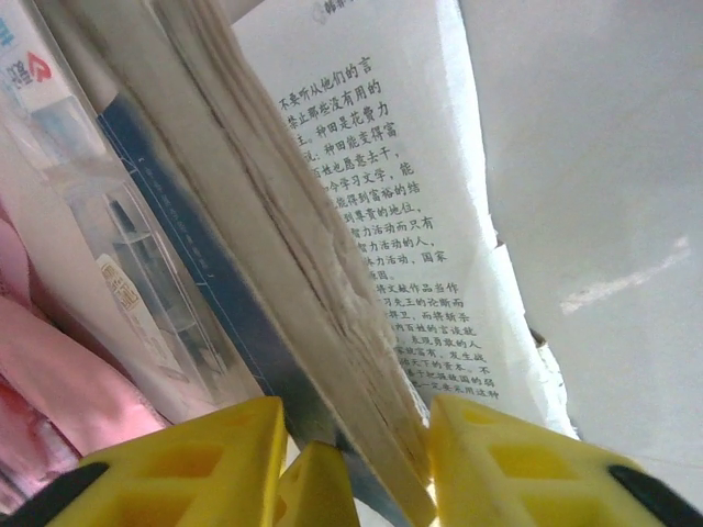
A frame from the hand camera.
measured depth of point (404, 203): 10.9 centimetres
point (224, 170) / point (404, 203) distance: 4.8 centimetres
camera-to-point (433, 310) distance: 12.2 centimetres
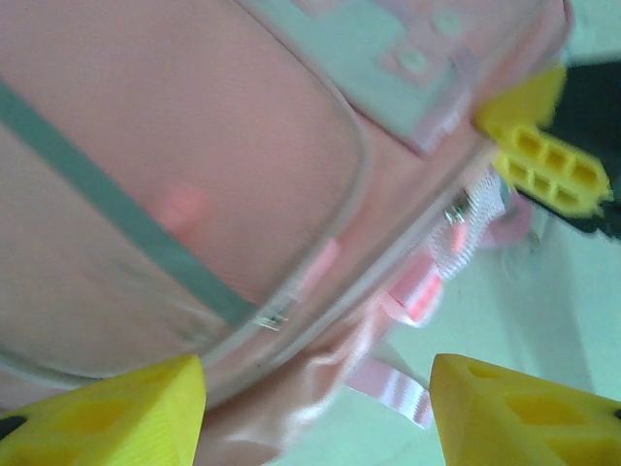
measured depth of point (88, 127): 13.9 centimetres
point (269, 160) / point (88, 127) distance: 6.8 centimetres
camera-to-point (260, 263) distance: 15.1 centimetres
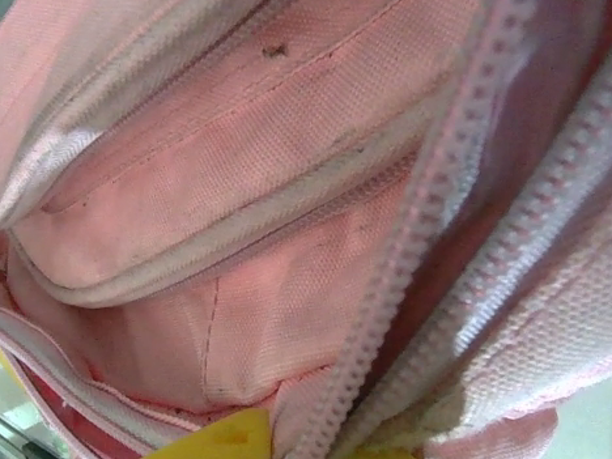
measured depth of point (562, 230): 6.3 centimetres
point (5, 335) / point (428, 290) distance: 12.7 centimetres
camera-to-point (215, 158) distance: 11.4 centimetres
